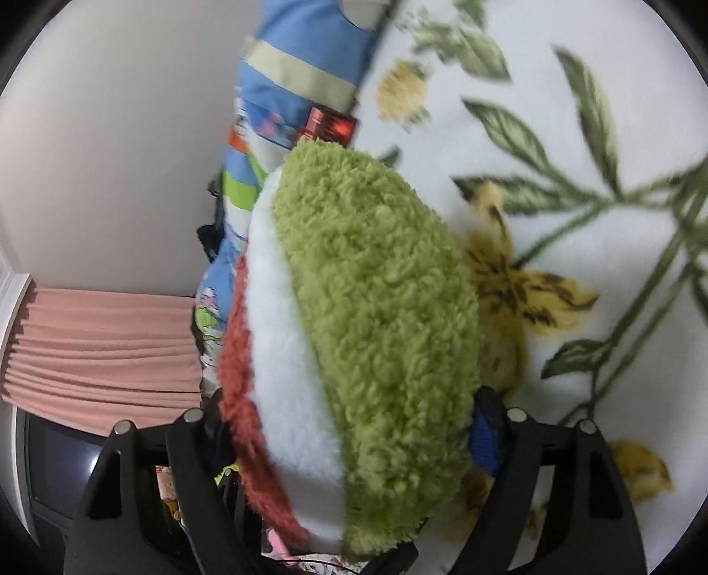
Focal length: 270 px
camera-to-spot at pixel column 254, row 326 distance - 7.4 centimetres
the spot at pixel column 497, row 245/the spot at pixel column 150, row 235 farther from lens - The spot at pixel column 150, row 235
farther of the spot at pixel column 434, row 82 and the spot at pixel column 462, row 341 - The spot at pixel column 434, row 82
range to the spot at pixel column 248, row 407 - 6.7 centimetres
estimated depth of the spot at pixel column 340, row 373 - 6.4 centimetres
